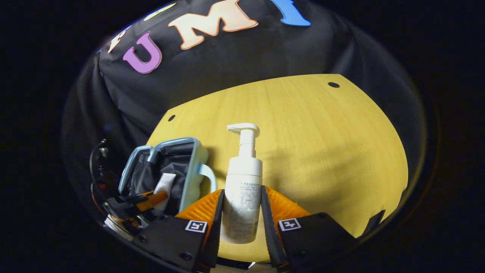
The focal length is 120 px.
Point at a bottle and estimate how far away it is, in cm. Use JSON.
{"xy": [243, 189], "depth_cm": 11.6}
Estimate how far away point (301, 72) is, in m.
0.531
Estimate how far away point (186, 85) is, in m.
0.635
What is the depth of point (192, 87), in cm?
64.6
